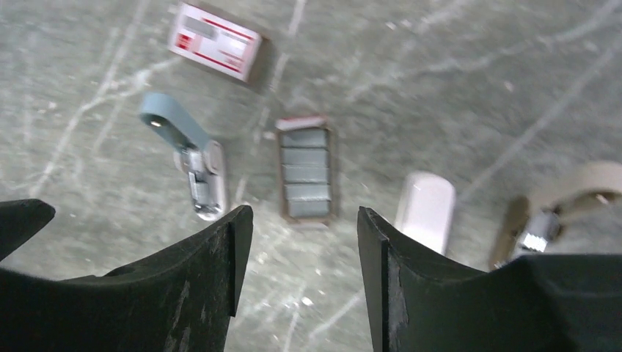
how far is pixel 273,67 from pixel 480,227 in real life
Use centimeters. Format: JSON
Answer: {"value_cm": 19.9}
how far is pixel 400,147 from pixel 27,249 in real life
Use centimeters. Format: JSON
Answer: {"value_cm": 36.8}
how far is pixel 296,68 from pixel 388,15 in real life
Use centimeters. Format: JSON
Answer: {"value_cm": 7.7}
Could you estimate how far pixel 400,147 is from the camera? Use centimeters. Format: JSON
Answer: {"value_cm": 23.9}
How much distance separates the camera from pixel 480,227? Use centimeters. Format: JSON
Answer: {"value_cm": 23.7}
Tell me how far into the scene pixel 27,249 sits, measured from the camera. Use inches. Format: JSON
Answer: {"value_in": 12.2}
